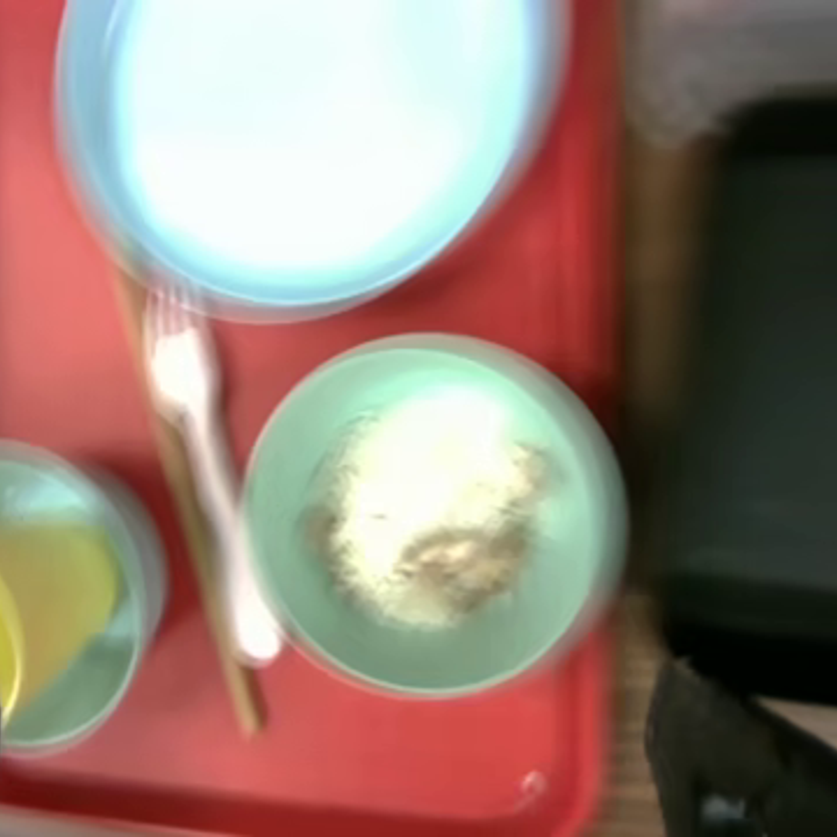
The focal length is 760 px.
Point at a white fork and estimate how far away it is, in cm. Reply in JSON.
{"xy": [180, 349], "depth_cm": 30.8}
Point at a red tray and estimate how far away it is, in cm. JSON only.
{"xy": [5, 340], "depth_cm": 33.5}
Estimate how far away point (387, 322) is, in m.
0.29
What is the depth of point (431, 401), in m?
0.27
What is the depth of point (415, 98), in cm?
28.1
